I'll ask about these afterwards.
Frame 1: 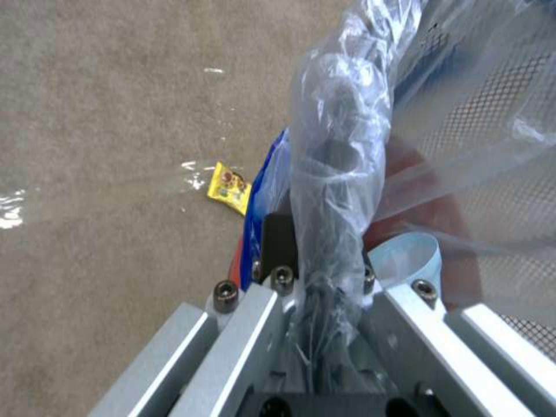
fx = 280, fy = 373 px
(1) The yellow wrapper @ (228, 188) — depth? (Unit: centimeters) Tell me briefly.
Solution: 52.1cm, roughly.
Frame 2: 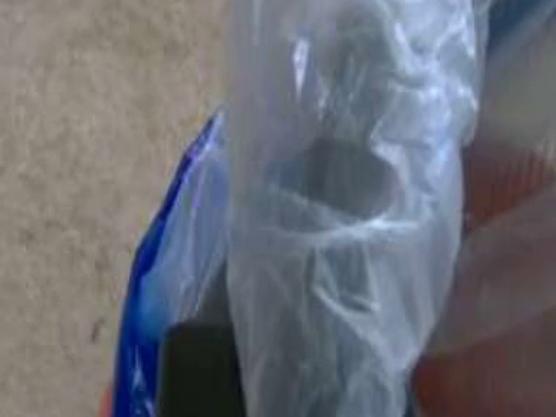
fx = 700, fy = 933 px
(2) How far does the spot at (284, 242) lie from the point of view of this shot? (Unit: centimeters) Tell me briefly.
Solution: Depth: 9.8cm.
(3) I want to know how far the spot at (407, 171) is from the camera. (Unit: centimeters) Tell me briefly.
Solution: Somewhere near 10.1cm.
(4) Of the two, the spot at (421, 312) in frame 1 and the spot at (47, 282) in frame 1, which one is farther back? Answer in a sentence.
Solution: My answer is the spot at (47, 282) in frame 1.
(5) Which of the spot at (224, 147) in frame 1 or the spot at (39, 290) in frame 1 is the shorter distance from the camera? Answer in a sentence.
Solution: It's the spot at (39, 290) in frame 1.
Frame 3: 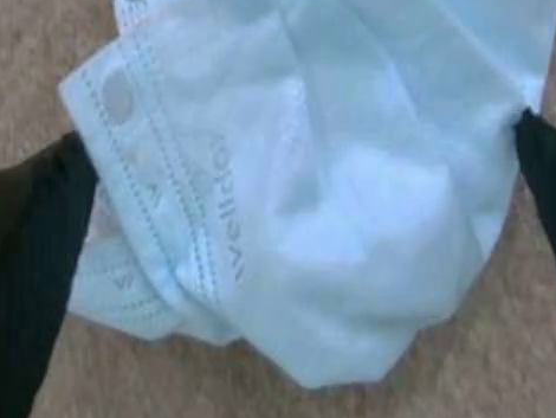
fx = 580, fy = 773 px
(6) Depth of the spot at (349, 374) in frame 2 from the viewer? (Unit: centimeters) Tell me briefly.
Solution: Estimated at 9.6cm.
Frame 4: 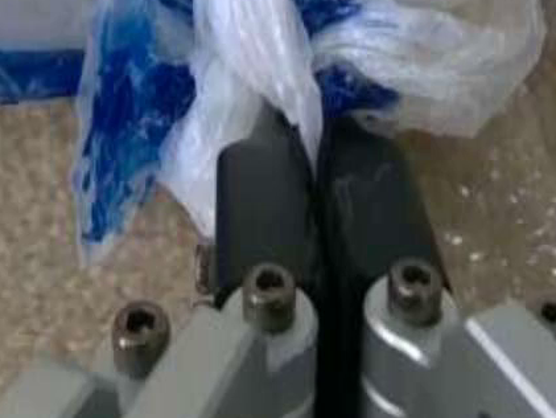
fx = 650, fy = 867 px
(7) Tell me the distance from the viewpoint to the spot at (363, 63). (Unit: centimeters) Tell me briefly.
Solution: Roughly 12.1cm.
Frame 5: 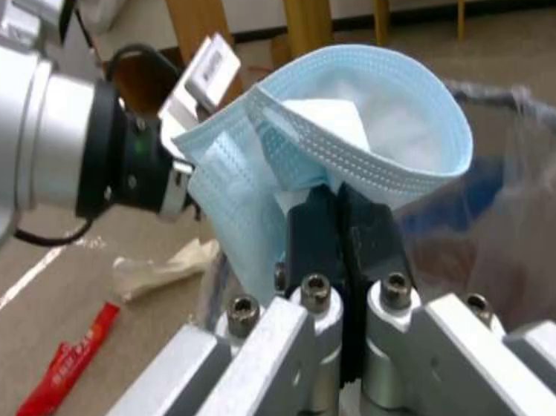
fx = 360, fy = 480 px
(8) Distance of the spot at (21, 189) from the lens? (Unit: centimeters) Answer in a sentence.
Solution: Its depth is about 21.6cm.
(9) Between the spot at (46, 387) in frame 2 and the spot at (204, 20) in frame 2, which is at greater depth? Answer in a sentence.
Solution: The spot at (204, 20) in frame 2 is further.
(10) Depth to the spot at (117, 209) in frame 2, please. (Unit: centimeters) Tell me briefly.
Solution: Maybe 43.8cm.
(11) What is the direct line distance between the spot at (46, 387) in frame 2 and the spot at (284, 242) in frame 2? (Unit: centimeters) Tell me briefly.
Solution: About 32.2cm.
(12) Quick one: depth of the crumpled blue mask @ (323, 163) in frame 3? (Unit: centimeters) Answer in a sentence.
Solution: I'd estimate 11.9cm.
